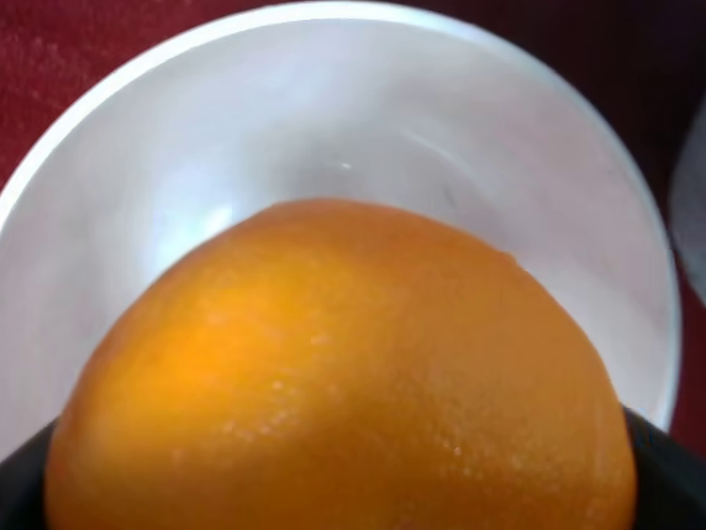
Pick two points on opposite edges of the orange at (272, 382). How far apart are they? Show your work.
Real size ≈ 6.4 cm
Opposite edges: (78, 382), (610, 382)
Apparent size = 610 − 78 = 532 px
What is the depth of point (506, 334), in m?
0.08
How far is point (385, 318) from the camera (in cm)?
7.9
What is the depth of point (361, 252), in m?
0.08
